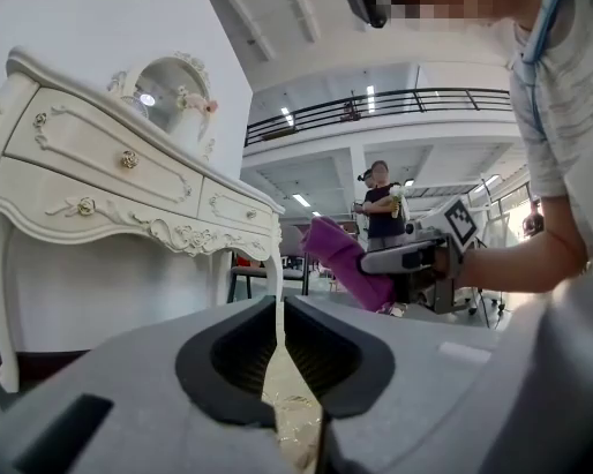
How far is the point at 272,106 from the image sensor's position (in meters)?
3.56

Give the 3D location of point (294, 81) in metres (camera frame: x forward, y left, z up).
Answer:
(2.969, -0.039, 3.435)

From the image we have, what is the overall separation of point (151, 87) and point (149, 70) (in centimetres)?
9.2

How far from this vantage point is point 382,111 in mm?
2698

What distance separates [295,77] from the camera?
2855mm

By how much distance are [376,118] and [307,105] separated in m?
1.94

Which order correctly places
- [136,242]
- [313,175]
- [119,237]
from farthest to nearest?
1. [313,175]
2. [136,242]
3. [119,237]

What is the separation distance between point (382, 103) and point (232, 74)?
309.5 cm

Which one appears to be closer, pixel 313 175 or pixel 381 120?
pixel 381 120

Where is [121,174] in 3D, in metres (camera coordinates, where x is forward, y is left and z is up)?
(0.199, 0.295, 0.097)

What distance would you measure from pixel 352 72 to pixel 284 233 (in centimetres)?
386.7

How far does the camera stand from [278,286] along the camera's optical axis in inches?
30.79

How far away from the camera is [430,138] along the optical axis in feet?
7.28

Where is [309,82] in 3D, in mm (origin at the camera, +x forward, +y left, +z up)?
(2980, -377, 3394)

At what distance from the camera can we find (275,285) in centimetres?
77.3

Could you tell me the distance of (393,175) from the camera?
12.631 ft

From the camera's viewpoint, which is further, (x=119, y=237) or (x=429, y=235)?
(x=119, y=237)

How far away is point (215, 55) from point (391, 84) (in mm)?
3968

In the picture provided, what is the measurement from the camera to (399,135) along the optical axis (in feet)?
7.75

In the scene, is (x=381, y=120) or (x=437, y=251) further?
(x=381, y=120)

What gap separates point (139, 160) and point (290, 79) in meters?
4.23

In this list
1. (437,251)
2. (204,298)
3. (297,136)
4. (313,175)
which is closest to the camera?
(437,251)

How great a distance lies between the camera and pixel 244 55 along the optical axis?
2.45 m
